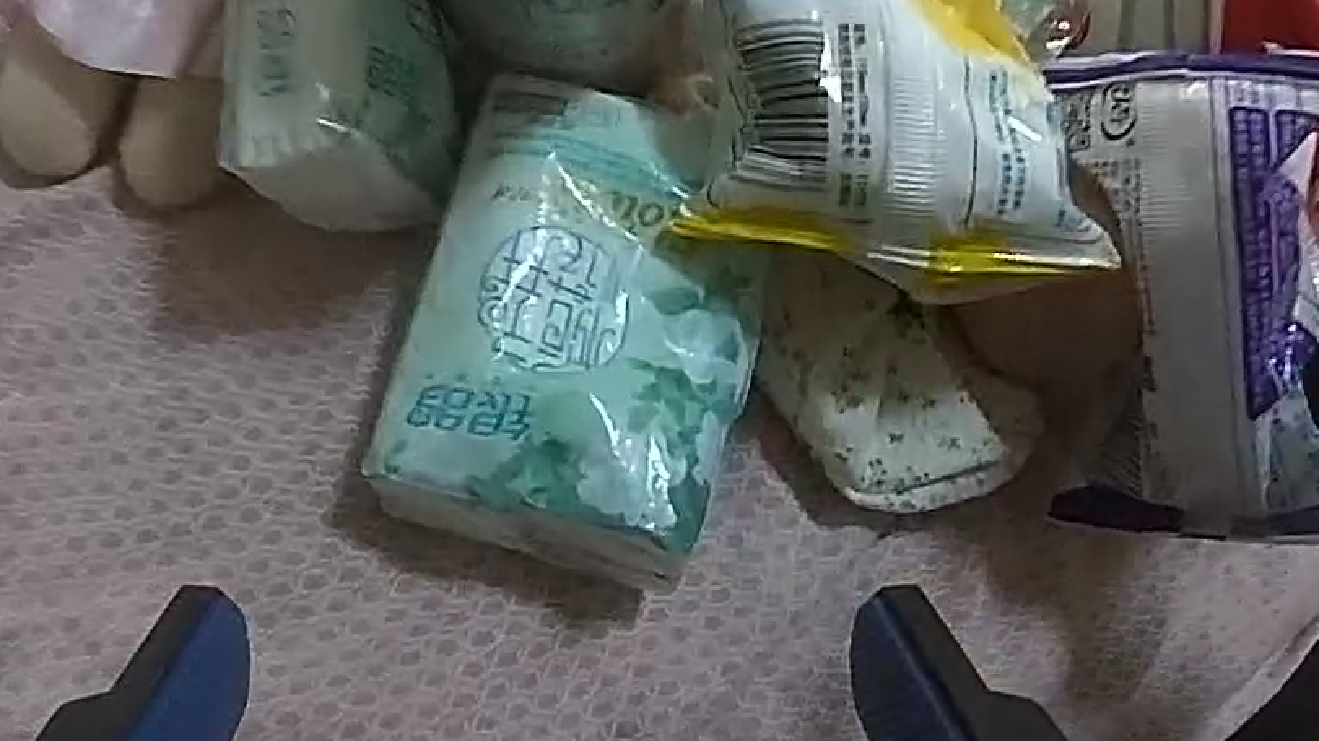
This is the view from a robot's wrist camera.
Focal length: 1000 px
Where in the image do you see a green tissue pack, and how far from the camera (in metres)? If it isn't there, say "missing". 570,330, 0.153 m
